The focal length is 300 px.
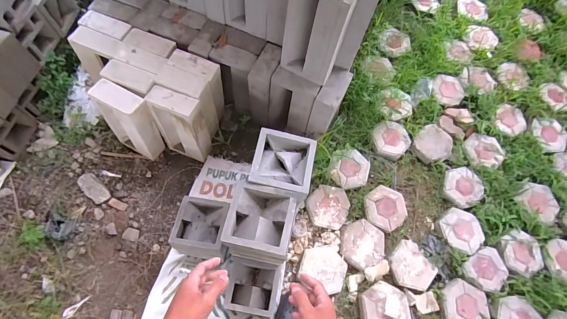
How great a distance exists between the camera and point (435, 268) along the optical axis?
135.3cm

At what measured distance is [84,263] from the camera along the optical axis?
1.284 meters

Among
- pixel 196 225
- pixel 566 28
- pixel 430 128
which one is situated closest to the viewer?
pixel 196 225

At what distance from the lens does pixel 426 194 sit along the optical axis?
1495 millimetres

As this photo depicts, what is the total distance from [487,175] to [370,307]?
866mm

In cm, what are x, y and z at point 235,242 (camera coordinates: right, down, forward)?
(-14.4, 24.9, 91.2)

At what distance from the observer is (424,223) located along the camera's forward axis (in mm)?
1443

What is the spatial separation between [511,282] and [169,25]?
1.864 meters

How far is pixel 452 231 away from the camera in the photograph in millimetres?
1383

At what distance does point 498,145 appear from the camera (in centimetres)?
154.1

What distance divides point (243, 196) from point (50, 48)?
4.112ft

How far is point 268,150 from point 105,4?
1.006m

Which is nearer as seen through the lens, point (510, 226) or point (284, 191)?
point (284, 191)

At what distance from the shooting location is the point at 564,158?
4.983 feet

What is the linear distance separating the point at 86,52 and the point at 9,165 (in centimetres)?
61.7

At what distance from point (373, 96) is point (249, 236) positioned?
39.68 inches

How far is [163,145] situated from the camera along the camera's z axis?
4.783ft

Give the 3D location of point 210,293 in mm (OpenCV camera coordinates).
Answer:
(-114, 210, 476)

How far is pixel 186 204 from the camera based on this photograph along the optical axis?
1232 mm

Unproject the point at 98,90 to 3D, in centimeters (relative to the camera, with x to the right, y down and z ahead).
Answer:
(-70.6, -26.4, 116.0)

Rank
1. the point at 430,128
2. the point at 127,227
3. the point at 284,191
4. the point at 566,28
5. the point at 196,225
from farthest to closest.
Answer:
the point at 566,28
the point at 430,128
the point at 127,227
the point at 196,225
the point at 284,191
